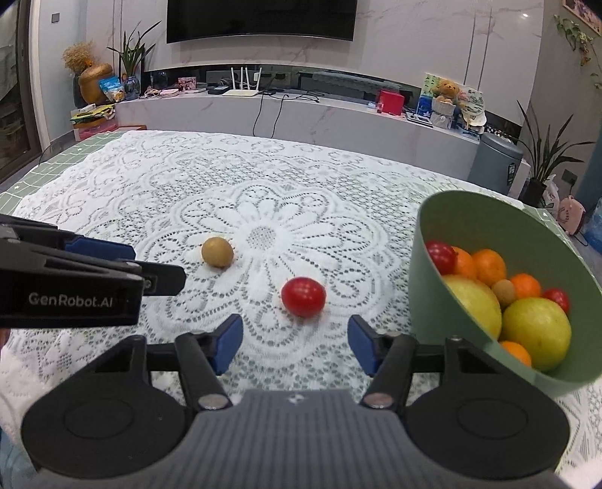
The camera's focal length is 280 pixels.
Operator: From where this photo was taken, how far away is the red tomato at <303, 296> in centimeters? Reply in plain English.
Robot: It's about 19.4 cm away.
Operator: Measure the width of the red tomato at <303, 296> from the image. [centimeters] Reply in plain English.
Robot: Approximately 3.3 cm.
